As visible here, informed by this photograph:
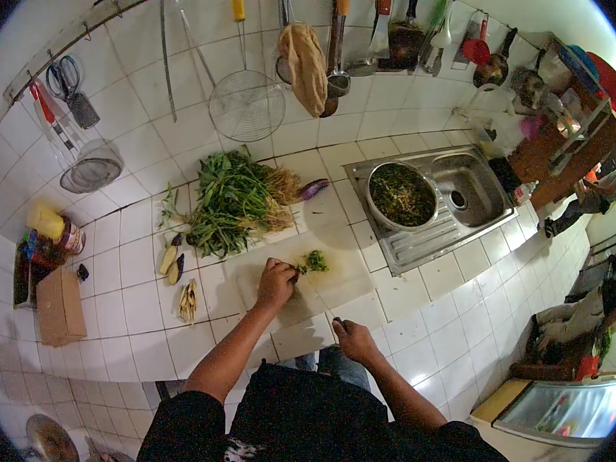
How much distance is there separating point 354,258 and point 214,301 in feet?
1.325

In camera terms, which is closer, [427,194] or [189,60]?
[189,60]

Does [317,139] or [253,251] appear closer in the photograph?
[253,251]

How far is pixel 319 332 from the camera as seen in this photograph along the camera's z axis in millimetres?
571

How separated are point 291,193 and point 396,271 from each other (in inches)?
14.66

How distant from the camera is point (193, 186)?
2.368ft

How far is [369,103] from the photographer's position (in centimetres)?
65.8

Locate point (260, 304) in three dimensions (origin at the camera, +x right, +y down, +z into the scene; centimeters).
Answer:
(-11.0, 17.3, 53.1)

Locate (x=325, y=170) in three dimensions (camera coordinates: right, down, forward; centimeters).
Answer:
(5.6, -19.3, 74.9)

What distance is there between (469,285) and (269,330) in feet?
5.364

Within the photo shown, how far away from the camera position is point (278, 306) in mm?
546

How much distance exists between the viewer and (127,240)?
0.646 metres

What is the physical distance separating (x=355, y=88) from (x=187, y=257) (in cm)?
70.9

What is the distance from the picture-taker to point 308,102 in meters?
0.441

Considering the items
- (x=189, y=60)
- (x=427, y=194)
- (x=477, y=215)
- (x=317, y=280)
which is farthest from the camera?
(x=477, y=215)

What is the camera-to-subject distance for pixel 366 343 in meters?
0.460

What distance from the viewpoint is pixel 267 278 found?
0.561 meters

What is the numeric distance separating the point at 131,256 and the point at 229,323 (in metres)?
0.409

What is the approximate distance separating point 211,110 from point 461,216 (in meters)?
0.969

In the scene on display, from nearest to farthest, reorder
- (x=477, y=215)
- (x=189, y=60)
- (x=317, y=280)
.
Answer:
1. (x=189, y=60)
2. (x=317, y=280)
3. (x=477, y=215)

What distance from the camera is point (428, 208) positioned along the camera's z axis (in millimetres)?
702

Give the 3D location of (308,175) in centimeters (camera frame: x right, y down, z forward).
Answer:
(0.1, -17.2, 72.5)

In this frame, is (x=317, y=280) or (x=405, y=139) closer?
(x=317, y=280)
